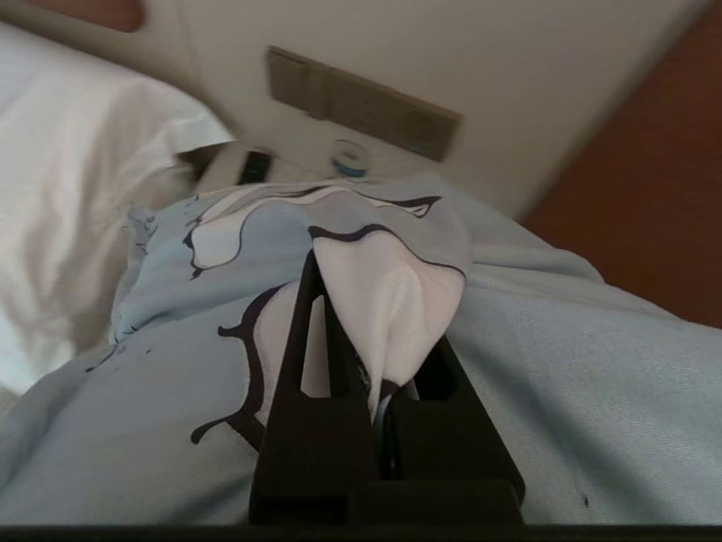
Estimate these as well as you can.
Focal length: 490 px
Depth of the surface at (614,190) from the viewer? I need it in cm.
55.4 cm
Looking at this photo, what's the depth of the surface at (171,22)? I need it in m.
0.658 m
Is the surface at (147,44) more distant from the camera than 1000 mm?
no
